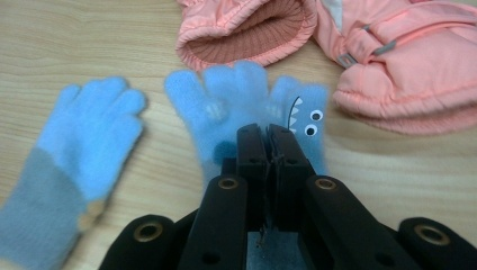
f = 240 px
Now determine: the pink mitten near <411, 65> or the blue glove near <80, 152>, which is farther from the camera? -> The blue glove
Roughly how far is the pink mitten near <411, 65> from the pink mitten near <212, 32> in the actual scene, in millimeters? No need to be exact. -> About 115 mm
